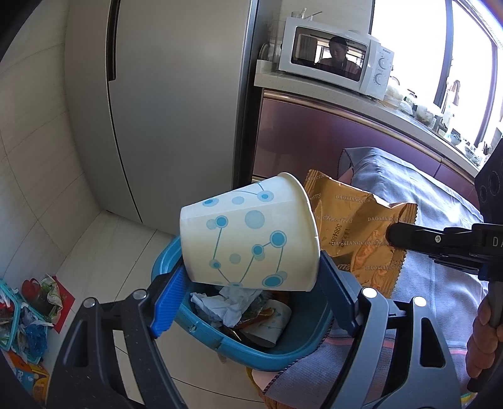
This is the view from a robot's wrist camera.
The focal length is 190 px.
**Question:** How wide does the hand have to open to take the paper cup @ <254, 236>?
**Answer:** approximately 8 centimetres

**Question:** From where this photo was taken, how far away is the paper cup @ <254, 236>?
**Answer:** approximately 10 centimetres

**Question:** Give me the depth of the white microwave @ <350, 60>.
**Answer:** approximately 52 centimetres

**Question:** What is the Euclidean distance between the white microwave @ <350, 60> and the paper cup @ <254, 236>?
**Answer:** approximately 79 centimetres

